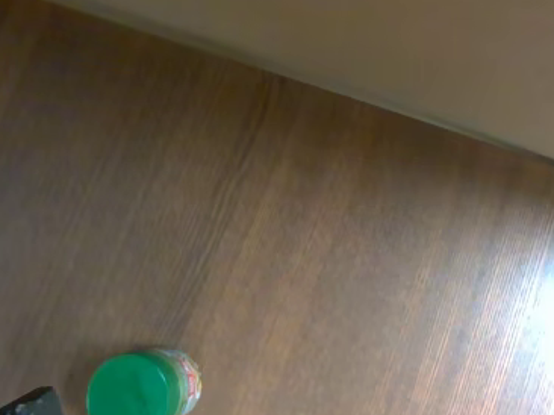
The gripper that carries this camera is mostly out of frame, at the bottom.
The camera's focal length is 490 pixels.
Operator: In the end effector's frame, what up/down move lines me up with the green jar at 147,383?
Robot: 18.8cm down
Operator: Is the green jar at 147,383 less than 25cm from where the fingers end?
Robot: no
